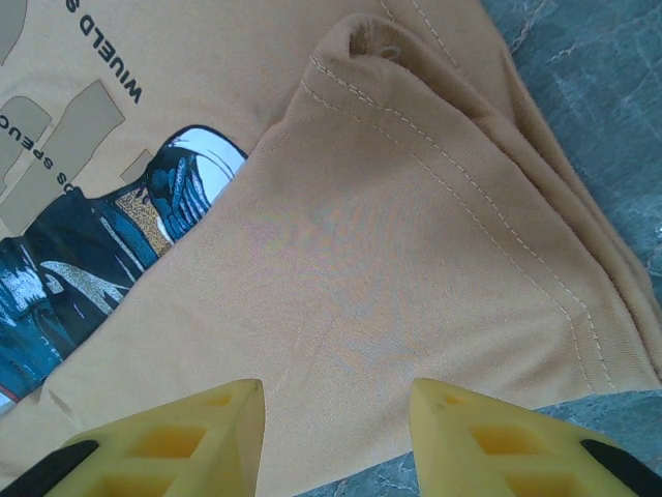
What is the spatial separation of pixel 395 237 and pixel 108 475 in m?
0.09

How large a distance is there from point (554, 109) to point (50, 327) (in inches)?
9.59

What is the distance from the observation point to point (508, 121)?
0.10m

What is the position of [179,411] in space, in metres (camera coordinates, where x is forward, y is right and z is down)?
(0.073, -0.028, 0.030)

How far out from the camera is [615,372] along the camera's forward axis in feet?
0.37

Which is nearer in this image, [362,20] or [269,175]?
[362,20]

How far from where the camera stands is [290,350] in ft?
0.53

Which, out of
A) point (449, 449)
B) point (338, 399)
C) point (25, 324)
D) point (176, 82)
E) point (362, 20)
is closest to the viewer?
point (449, 449)

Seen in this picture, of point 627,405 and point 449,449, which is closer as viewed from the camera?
point 449,449

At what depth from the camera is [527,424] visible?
0.07 metres

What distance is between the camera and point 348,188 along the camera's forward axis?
127 millimetres

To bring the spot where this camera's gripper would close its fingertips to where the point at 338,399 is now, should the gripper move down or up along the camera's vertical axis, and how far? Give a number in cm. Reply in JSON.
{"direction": "down", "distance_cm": 2.6}

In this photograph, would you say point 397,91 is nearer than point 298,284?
Yes

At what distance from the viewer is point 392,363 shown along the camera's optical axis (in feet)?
0.48

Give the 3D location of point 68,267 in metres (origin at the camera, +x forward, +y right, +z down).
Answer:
(0.186, -0.124, 0.010)

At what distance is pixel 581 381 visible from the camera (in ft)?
0.39

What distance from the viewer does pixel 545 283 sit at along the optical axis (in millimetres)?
116

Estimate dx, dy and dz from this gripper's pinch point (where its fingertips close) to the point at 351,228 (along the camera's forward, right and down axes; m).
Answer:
(0.039, 0.005, -0.041)

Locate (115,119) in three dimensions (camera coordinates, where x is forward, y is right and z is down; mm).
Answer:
(148, -81, -46)

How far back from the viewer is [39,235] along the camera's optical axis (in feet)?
0.61

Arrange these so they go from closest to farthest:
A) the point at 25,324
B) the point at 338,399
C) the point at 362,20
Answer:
the point at 362,20 < the point at 338,399 < the point at 25,324

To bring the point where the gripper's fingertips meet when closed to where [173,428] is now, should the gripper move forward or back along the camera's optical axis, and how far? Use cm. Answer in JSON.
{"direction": "back", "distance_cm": 2.3}

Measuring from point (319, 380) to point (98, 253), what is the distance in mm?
110

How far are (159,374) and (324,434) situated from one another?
86mm

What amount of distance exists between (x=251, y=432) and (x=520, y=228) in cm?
8.7

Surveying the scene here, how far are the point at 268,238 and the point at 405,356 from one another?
64 millimetres

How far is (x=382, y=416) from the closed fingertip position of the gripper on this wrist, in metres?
0.07
